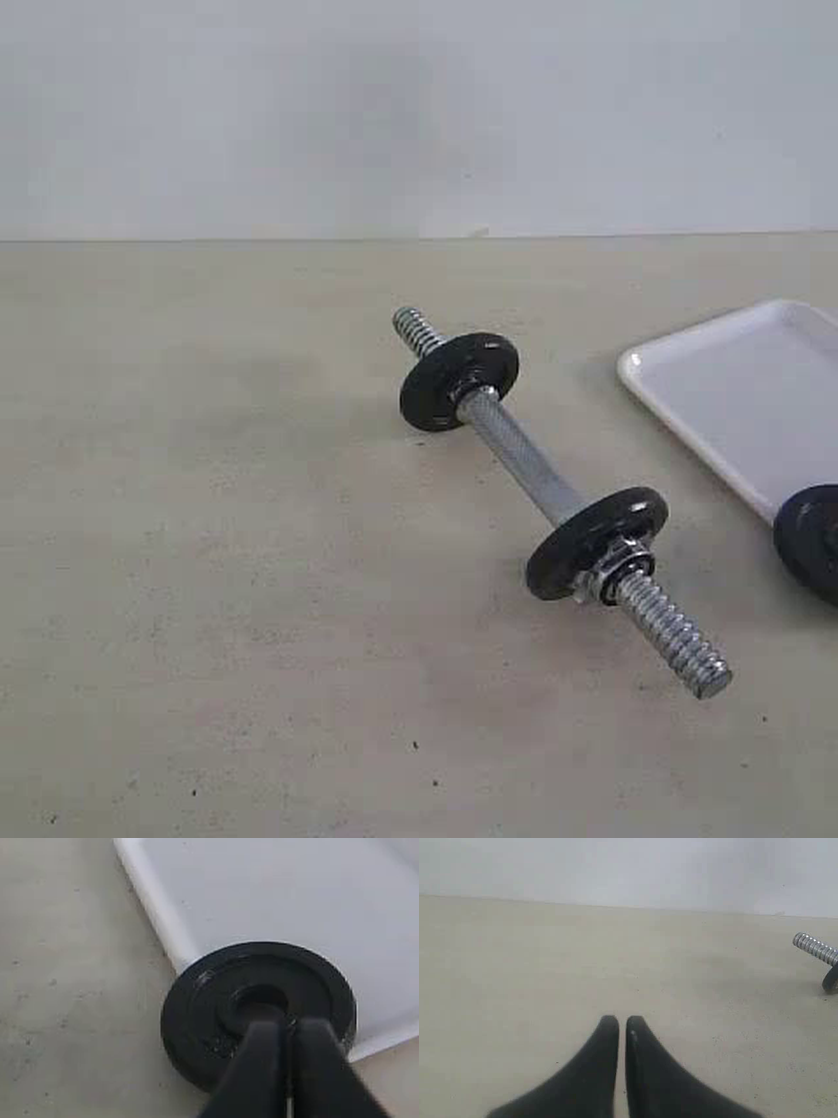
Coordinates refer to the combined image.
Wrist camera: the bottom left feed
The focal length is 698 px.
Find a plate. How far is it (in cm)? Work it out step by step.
Pixel: (213, 1011)
Opposite edges: (162, 1036), (344, 979)
Apparent size = √((344 - 162)² + (1036 - 979)²) = 191 px
Physical size ≈ 9.3 cm
Distance = focal length · physical size / apparent size = 698 · 9.3 / 191 = 34.0 cm
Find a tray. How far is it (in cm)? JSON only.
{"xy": [324, 874], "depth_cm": 46.6}
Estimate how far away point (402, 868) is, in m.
0.47
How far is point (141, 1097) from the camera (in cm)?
32.3
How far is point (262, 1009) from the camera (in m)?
0.34
